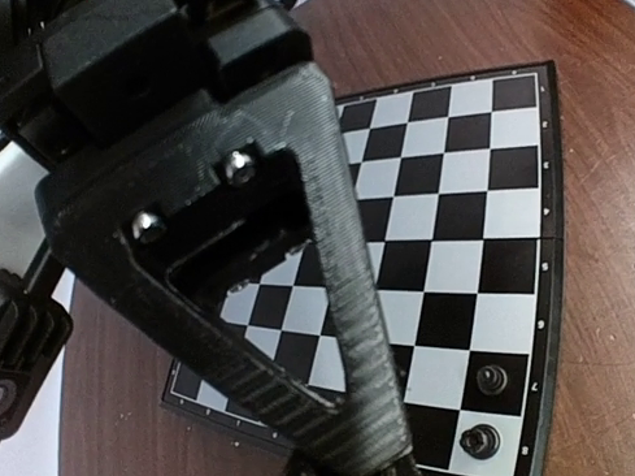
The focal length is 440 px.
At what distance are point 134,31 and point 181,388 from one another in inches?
11.78

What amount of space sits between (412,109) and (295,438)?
10.99 inches

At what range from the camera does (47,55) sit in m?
0.066

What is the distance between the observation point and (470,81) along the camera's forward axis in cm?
29.2

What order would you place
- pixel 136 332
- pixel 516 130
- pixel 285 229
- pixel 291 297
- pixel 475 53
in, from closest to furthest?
pixel 285 229 < pixel 516 130 < pixel 291 297 < pixel 475 53 < pixel 136 332

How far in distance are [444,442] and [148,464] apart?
25.8cm

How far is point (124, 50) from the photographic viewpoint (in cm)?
6.7

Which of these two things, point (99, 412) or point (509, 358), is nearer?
point (509, 358)

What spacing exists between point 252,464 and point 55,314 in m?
0.208

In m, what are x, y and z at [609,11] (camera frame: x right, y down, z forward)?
(0.234, -0.185, 0.266)

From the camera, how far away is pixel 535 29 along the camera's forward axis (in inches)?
11.84

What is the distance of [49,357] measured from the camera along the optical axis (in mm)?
114

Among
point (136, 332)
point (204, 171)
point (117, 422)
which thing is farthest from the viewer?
point (136, 332)

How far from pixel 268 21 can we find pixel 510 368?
191 millimetres

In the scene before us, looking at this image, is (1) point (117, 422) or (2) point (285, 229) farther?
(1) point (117, 422)

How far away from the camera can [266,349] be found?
284 millimetres

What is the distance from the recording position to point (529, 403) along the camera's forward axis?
0.599 feet

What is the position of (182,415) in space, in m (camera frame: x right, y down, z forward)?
(-0.105, 0.135, 0.307)

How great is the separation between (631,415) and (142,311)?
217 millimetres

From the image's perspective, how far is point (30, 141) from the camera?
73mm

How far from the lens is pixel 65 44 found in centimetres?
6.7

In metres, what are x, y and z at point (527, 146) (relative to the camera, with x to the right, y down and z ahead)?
(0.129, -0.057, 0.244)

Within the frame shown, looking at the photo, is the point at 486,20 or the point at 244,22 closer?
the point at 244,22
